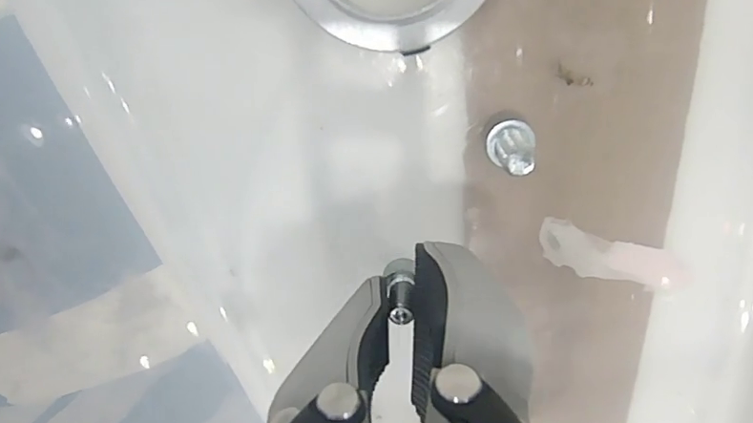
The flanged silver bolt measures 0.013 m across.
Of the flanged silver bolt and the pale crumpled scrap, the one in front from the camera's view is the flanged silver bolt.
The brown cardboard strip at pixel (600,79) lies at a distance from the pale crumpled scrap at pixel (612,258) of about 0.054 m.
